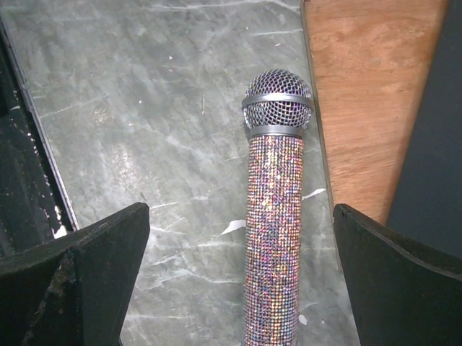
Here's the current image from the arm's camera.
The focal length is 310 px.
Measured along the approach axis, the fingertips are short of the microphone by three inches.
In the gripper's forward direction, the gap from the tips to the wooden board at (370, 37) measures six inches.
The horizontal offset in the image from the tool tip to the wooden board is four inches right.
